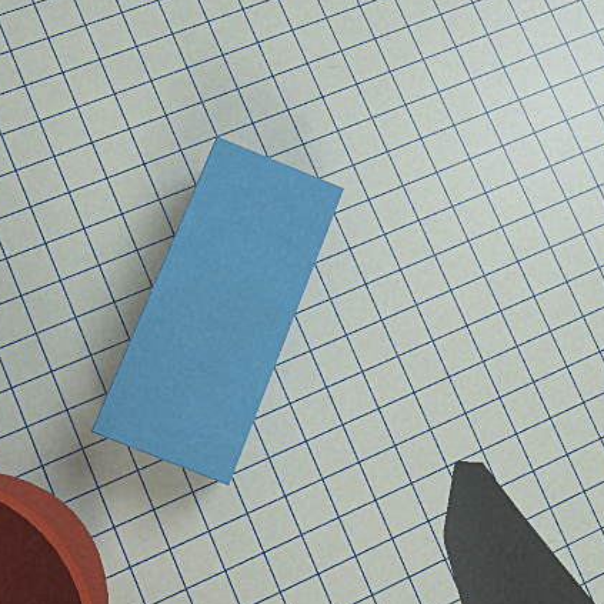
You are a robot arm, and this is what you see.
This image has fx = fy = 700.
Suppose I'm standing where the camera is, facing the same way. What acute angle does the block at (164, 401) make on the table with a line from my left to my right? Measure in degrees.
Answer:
About 69 degrees.
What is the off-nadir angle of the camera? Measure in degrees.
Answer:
About 11 degrees.
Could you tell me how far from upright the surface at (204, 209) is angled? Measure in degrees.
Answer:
About 90 degrees.
